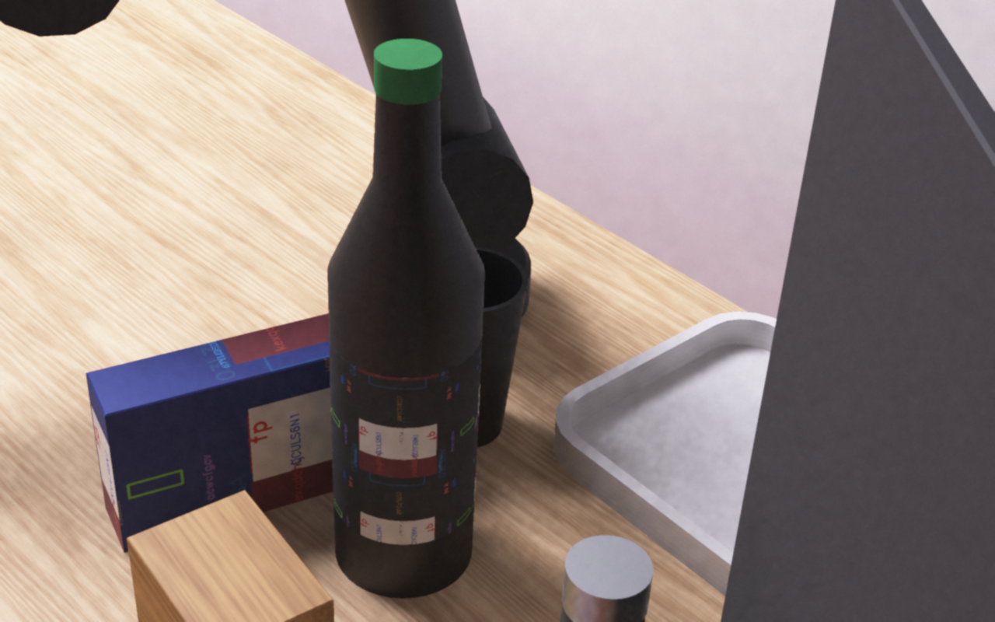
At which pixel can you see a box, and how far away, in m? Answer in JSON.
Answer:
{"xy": [215, 425], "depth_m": 0.810}

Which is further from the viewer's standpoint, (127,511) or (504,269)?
(504,269)

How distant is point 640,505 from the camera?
2.800 feet

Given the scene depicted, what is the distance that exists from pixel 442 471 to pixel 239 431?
0.124m

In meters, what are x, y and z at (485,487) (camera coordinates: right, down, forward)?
(-0.007, 0.103, 0.886)

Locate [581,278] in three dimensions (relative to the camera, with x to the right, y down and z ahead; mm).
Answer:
(58, -23, 1064)

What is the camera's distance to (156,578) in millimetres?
706

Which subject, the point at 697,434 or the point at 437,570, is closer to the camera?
the point at 437,570

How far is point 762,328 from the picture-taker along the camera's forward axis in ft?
3.258

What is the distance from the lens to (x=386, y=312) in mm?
704

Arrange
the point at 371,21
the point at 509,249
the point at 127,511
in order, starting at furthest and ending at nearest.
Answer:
the point at 509,249 → the point at 371,21 → the point at 127,511

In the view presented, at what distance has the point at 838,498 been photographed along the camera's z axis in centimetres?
44.2

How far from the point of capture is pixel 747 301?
1.209 meters

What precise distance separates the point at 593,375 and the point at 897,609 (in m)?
0.590

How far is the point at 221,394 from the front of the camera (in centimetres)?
80.0

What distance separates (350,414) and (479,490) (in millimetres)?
156

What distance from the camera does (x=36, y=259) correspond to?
105.5cm

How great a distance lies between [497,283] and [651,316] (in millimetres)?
171
